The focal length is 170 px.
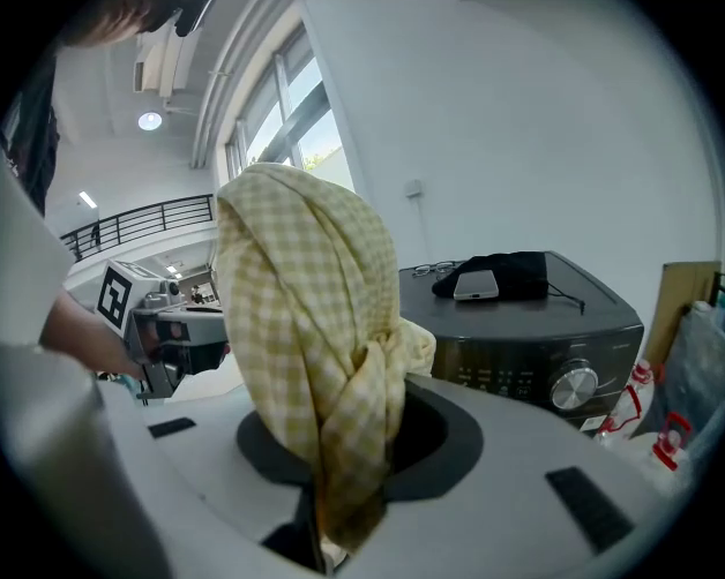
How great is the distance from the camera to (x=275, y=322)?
0.232 ft

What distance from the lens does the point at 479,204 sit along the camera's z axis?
68.3 cm

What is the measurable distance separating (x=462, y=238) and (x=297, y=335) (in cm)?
93.4

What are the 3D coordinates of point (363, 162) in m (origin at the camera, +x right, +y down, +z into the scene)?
(0.005, -0.800, 0.943)

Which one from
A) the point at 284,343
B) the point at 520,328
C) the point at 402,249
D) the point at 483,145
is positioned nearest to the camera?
the point at 284,343

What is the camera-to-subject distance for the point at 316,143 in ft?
4.873

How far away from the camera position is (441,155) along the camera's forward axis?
0.690 meters

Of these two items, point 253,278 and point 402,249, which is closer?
point 253,278

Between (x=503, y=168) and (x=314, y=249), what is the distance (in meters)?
0.961

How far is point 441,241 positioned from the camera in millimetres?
859

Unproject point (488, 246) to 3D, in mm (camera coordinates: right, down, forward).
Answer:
(613, -208, 722)

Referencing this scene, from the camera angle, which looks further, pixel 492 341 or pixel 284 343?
pixel 492 341

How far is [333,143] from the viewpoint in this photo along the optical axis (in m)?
1.374

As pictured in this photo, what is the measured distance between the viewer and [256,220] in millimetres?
72

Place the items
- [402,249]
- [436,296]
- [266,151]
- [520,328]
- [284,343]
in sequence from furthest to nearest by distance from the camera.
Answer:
[266,151] → [402,249] → [436,296] → [520,328] → [284,343]

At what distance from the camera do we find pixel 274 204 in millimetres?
76

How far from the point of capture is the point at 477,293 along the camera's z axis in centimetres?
27.3

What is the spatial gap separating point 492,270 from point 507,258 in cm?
15.7

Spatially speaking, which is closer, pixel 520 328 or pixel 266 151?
pixel 520 328

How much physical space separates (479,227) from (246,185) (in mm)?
935

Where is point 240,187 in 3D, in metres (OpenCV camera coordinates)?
(-0.062, -0.052, 0.070)

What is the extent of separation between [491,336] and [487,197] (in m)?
0.799

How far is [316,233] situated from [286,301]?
0.038m
